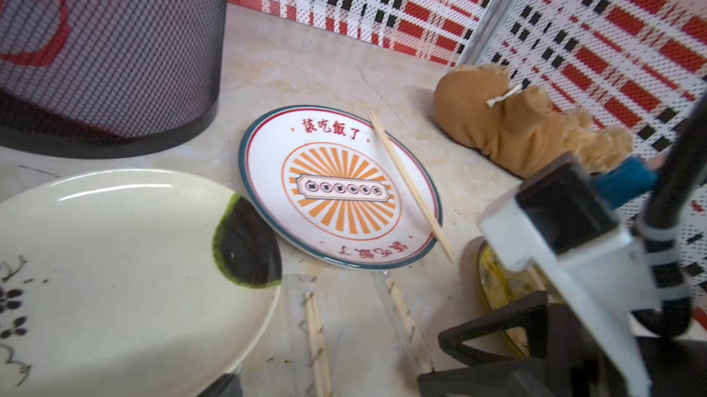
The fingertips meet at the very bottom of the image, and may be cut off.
- Determine the left-right offset of the pale plate at (124, 267) from the fingertips.
- left: 14.7 centimeters
- Along the approach direction, how far must the gripper still advance to reach the pale plate at (124, 267)?
- around 7.7 centimeters
